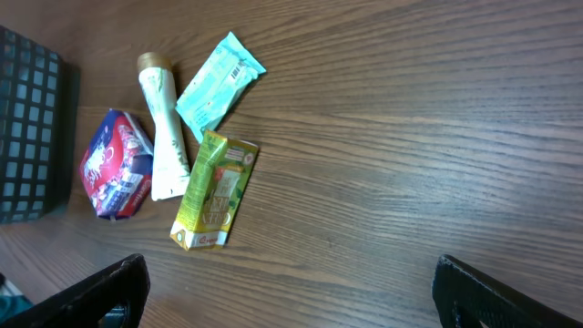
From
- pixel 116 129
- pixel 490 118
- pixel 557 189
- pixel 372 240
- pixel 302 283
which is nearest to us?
pixel 557 189

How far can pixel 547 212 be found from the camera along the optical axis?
216 millimetres

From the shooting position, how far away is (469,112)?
0.251 metres

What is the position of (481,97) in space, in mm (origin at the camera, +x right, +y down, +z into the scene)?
(163, -55, 248)

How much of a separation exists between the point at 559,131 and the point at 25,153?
0.755 m

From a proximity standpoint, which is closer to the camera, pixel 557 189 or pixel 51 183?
pixel 557 189

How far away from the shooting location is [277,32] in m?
0.372

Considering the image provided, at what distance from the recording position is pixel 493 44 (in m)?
0.248

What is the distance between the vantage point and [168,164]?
0.405 m

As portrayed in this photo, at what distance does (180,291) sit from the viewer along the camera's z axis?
399mm

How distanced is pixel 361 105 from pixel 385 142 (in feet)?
0.155

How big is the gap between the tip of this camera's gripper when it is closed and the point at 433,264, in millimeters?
204

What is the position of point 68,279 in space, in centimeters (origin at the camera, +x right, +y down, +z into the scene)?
(-41.9, 22.3, 55.7)

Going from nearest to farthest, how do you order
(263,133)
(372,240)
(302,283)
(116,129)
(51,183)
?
(372,240) < (302,283) < (263,133) < (116,129) < (51,183)

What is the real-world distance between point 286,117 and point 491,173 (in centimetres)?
21.0

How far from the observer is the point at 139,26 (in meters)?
0.545

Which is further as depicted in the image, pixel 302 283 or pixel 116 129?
pixel 116 129

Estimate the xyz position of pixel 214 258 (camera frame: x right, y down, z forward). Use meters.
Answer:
(-0.095, 0.122, 0.376)

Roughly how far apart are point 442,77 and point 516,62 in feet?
0.177

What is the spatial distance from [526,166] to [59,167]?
2.439 feet

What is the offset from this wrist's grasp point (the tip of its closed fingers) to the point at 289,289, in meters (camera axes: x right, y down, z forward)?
(0.001, 0.101, 0.221)

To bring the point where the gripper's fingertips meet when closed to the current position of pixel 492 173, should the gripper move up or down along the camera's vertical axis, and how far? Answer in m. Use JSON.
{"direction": "up", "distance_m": 0.026}

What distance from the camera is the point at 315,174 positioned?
318 mm

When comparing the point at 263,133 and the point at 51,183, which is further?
the point at 51,183

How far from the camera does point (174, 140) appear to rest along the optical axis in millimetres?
406

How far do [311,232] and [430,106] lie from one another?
0.554ft

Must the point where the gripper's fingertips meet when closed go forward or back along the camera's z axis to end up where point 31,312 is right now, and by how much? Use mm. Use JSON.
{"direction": "back", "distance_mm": 35}
